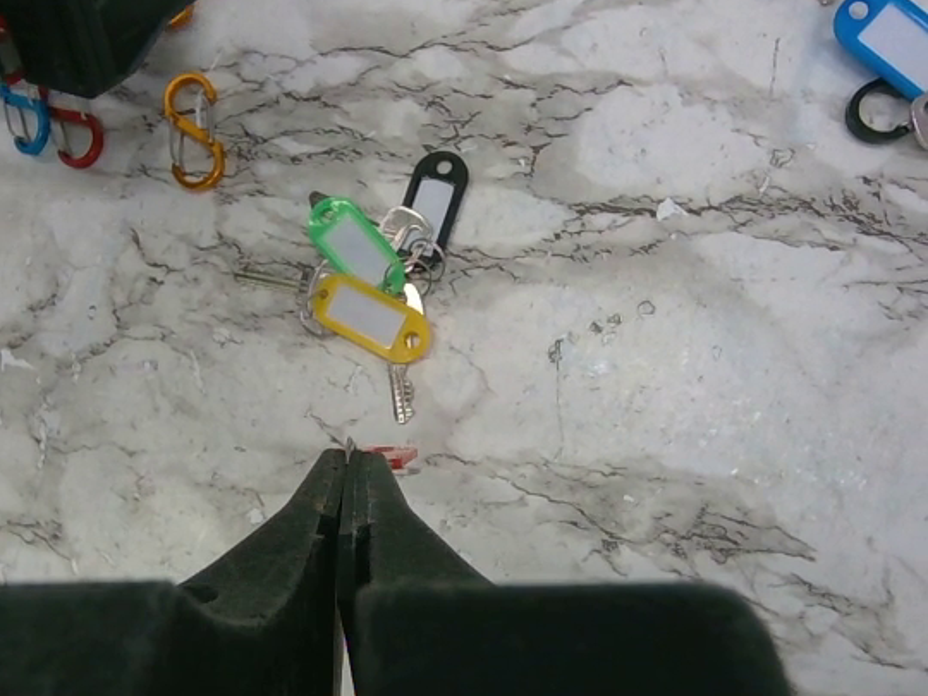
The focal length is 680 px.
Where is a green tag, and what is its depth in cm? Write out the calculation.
Pixel: (346, 238)
Edge pixels: (316, 203), (395, 294)
Size in the image = √((395 - 316)² + (294 - 203)²) = 121 px
True size ≈ 4.9 cm
Distance from the camera = focal length × true size / size in the image = 680 × 4.9 / 121 = 27.5 cm
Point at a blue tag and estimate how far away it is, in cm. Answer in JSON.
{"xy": [880, 24], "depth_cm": 22.5}
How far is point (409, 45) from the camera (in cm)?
27.0
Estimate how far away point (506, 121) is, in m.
0.260
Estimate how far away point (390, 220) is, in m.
0.264
